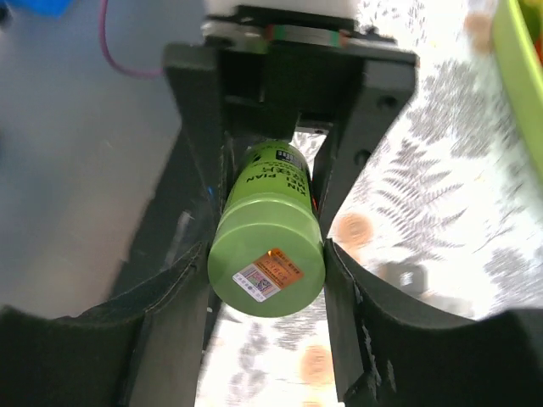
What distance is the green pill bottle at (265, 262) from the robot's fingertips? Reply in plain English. The distance separating the green pill bottle from the fingertips is 1.6 centimeters.
